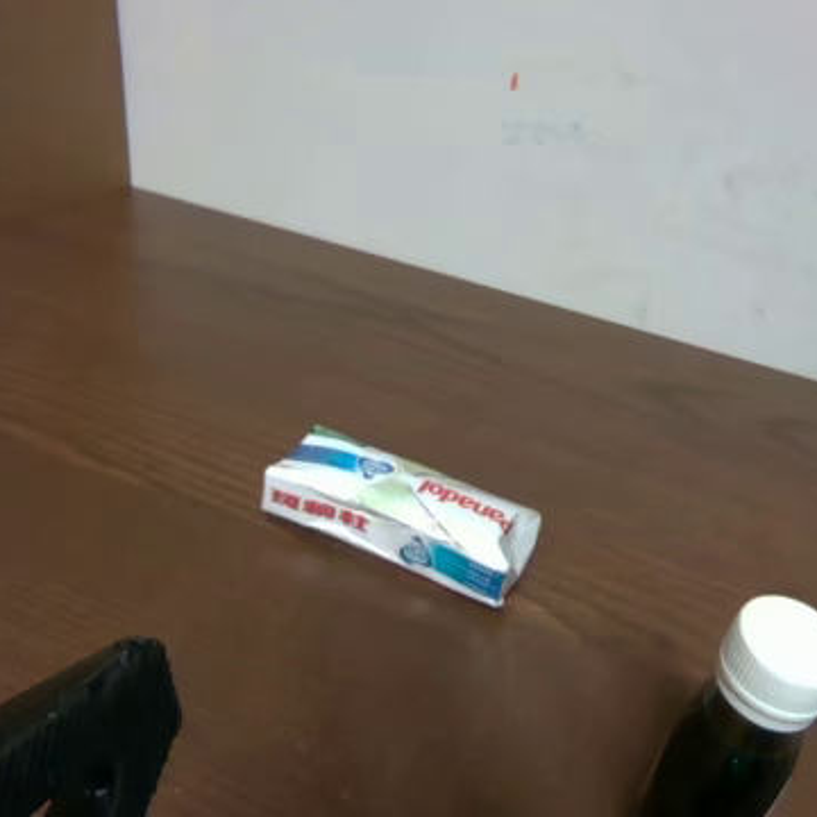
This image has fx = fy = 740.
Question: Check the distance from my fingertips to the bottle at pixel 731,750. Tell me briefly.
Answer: 4.9 inches.

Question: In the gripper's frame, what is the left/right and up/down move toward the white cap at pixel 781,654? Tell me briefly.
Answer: It's 2.7 inches to the right and 2.5 inches down.

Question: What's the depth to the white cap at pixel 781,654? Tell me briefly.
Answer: About 7.2 inches from the camera.

